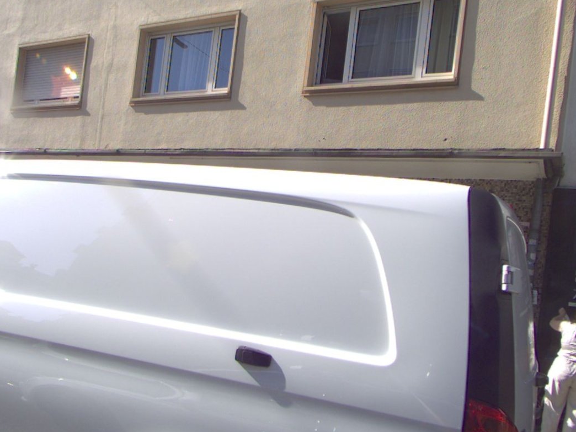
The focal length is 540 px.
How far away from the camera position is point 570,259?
6806mm

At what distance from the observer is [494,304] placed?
1.53 meters

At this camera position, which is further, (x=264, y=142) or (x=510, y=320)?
(x=264, y=142)

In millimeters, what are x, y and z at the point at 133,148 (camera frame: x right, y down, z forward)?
(-2956, -1234, 10294)

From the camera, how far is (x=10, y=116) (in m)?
12.1

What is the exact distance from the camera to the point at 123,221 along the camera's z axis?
2208mm

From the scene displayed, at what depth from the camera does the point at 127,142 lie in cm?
1038

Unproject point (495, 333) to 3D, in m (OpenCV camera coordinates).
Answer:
(0.56, 0.31, 1.50)

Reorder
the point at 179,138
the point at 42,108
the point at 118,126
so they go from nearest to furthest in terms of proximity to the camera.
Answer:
1. the point at 179,138
2. the point at 118,126
3. the point at 42,108

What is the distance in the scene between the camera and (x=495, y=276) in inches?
56.8

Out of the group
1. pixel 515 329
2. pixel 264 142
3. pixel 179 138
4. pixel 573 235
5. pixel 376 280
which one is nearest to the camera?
pixel 515 329

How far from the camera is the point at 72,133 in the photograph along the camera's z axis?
1117 cm

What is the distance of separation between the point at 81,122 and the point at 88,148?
64cm

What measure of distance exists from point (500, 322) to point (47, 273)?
179cm

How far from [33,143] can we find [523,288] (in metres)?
12.0

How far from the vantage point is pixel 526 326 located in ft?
4.98

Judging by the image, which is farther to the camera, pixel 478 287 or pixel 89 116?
pixel 89 116

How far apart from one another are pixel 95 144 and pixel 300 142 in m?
4.57

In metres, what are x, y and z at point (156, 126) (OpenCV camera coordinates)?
(-2.47, -1.58, 10.11)

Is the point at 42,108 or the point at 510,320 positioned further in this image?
the point at 42,108

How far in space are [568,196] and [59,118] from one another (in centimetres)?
953

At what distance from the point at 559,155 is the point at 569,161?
1121 millimetres

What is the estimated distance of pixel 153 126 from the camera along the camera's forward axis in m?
10.1
